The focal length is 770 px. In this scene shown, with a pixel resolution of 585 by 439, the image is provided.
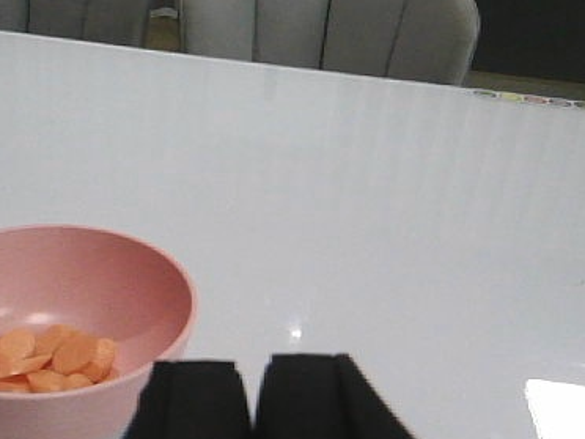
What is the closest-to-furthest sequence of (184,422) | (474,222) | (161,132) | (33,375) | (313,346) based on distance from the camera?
(184,422) → (33,375) → (313,346) → (474,222) → (161,132)

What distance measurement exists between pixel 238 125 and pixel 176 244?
0.780 ft

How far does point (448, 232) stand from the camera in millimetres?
588

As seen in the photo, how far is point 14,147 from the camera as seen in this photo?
620mm

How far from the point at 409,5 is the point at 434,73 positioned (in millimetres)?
121

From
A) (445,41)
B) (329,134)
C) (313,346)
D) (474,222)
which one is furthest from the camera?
(445,41)

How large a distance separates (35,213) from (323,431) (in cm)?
47.2

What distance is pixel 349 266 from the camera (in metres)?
0.52

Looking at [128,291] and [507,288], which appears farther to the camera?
[507,288]

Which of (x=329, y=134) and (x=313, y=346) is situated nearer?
(x=313, y=346)

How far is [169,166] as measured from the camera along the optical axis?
628 millimetres

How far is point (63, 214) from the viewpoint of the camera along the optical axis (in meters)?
0.53

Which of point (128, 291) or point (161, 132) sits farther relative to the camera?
point (161, 132)

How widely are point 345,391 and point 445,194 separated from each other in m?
0.56

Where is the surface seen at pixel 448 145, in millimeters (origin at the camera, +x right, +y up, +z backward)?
(148, 71, -751)

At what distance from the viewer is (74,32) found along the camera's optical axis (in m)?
1.35

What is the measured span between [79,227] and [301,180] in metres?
0.26

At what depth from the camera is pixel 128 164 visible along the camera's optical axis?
617 mm

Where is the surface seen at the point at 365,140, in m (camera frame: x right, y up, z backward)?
(0.069, 0.074, -0.736)

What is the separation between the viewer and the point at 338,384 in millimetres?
103

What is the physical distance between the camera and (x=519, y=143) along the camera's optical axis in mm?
780

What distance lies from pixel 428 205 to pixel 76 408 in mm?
387

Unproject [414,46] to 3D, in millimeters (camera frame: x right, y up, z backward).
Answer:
(196, 280, -1271)
